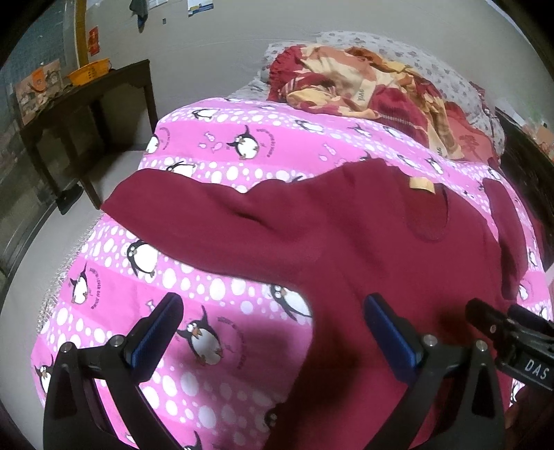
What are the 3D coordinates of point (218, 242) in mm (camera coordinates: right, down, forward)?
(-63, 11, 236)

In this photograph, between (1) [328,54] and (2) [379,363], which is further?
(1) [328,54]

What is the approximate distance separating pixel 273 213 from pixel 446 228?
25.5 centimetres

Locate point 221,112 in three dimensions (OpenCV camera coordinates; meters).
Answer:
(-0.093, -0.213, 0.330)

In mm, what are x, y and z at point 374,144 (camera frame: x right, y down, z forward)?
(177, -153, 321)

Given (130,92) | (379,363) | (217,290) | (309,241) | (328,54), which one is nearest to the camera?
(379,363)

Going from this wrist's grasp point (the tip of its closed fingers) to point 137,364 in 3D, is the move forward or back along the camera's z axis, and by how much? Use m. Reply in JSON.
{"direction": "back", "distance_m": 0.075}

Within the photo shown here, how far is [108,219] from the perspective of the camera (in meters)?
0.249

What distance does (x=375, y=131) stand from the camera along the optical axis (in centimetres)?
38.0

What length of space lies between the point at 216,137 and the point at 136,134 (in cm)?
173.7

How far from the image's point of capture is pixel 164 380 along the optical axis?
0.492 feet

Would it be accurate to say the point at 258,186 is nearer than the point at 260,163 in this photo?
Yes

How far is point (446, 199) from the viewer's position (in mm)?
250

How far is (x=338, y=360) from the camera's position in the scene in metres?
0.166

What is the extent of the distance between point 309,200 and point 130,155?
187.4 cm

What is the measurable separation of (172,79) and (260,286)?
1.599 meters

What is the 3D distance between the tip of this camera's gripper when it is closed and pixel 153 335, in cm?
7.8

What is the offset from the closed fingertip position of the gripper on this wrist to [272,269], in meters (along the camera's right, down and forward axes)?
(-0.001, 0.005, 0.091)

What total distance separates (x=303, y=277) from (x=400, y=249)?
128mm

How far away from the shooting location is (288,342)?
0.185 m

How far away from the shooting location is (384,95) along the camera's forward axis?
1.830 feet

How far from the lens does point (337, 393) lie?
0.484ft

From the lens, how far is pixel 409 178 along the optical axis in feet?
0.872

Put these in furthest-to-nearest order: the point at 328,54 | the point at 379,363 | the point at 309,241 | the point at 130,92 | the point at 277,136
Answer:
1. the point at 130,92
2. the point at 328,54
3. the point at 277,136
4. the point at 309,241
5. the point at 379,363

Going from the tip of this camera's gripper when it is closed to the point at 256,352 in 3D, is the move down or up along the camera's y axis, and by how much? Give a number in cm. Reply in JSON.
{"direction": "down", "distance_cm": 8.0}

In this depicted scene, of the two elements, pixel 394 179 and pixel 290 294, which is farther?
pixel 394 179

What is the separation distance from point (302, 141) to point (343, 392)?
31.7 centimetres
